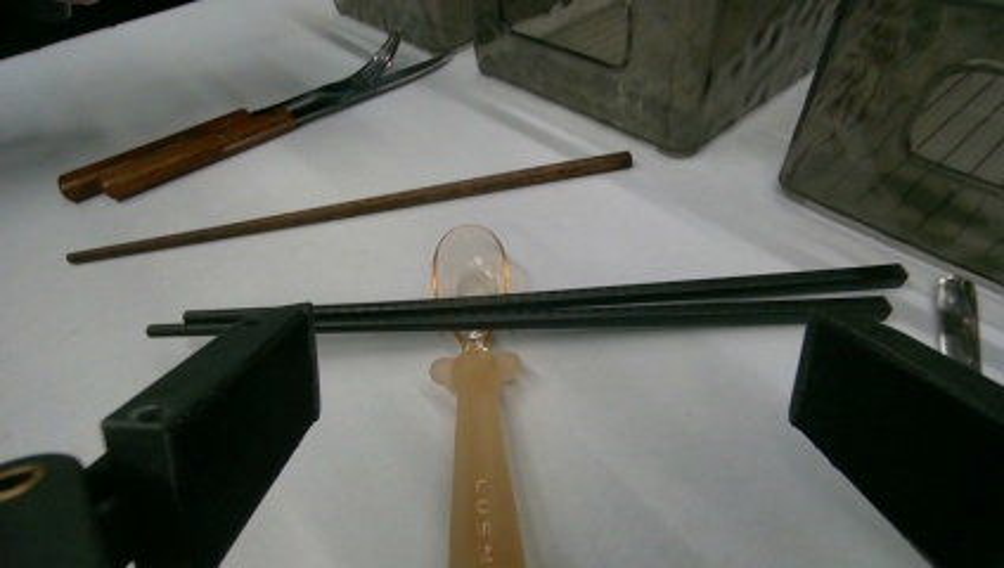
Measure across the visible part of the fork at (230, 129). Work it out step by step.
True size ≈ 18.9 cm
Opposite edges: (72, 198), (391, 60)
Size in the image = √((391 − 72)² + (198 − 60)²) = 348 px
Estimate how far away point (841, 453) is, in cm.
8.0
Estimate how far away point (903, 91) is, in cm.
15.7
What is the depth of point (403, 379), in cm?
16.5
